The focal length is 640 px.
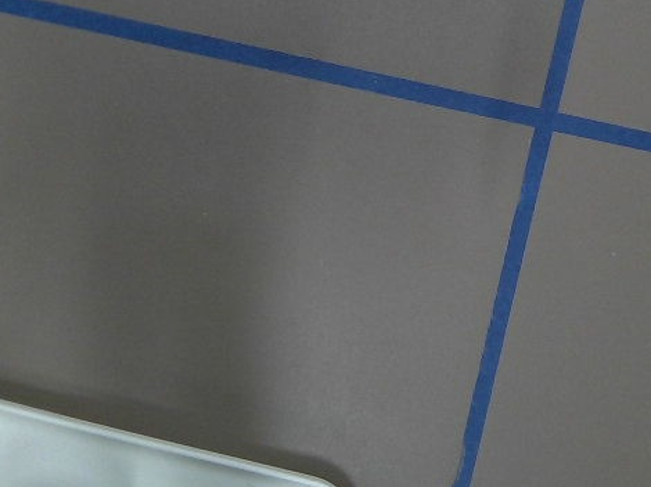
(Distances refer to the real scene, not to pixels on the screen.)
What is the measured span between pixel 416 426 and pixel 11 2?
11.95 inches

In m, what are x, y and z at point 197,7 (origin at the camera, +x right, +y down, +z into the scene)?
(-0.064, -0.119, 0.327)

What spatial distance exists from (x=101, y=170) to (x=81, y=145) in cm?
1.6

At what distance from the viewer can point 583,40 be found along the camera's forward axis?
0.326 metres

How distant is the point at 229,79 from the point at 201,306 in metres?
0.119

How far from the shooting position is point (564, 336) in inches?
13.52

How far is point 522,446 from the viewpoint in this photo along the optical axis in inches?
13.79

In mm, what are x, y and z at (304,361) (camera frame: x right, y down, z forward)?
(-11, 64, 347)

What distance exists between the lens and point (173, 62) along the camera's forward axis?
0.331m

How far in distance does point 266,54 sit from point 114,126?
0.086m

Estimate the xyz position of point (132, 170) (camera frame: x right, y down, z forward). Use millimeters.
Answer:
(-99, -38, 337)

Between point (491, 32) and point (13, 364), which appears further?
point (13, 364)

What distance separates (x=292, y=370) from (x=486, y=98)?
0.177 m

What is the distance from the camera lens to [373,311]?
0.343 m

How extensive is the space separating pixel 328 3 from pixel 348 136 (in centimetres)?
6.8

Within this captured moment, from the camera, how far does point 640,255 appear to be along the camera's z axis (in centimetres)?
33.8

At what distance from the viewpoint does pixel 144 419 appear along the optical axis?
0.351 meters

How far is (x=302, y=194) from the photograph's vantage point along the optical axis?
0.337 metres

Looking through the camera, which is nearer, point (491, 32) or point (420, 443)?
point (491, 32)

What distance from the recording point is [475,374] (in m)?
0.346
